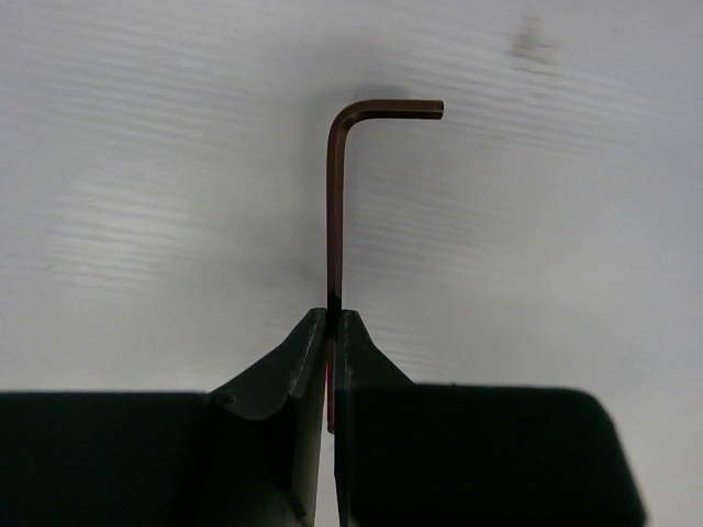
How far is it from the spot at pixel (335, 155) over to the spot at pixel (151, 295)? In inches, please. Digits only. 3
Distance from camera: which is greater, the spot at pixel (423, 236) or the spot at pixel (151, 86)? spot at pixel (423, 236)
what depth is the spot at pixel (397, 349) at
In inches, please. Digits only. 7
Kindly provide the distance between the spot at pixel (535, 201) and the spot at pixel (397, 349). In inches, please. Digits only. 3
